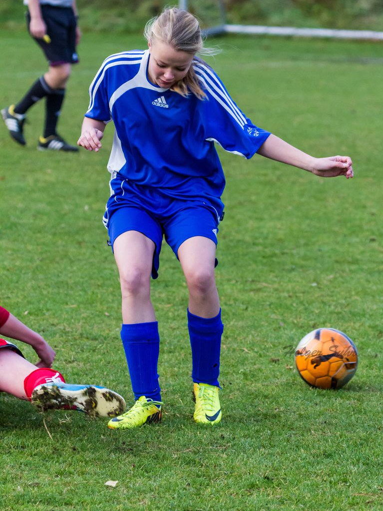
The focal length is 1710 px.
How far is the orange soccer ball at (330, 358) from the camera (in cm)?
671.1
